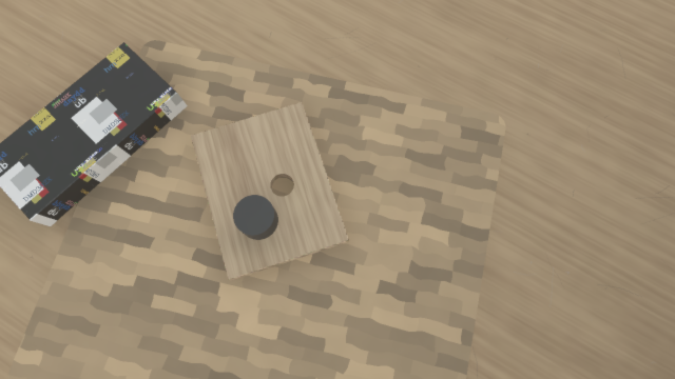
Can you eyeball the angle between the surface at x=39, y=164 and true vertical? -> 90°
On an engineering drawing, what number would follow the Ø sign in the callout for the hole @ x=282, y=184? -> 0.022 metres
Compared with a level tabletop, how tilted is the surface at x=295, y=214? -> 0°
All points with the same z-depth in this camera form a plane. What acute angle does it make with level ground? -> 15°
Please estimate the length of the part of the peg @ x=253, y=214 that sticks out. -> 0.026 metres
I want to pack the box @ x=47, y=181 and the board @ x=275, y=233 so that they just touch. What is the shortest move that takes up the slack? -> 0.031 metres
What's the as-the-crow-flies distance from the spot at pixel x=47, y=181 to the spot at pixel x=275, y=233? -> 0.206 metres
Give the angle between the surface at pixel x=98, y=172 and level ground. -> 90°
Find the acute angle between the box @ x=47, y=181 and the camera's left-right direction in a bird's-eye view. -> 46°
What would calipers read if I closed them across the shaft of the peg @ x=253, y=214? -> 0.035 metres
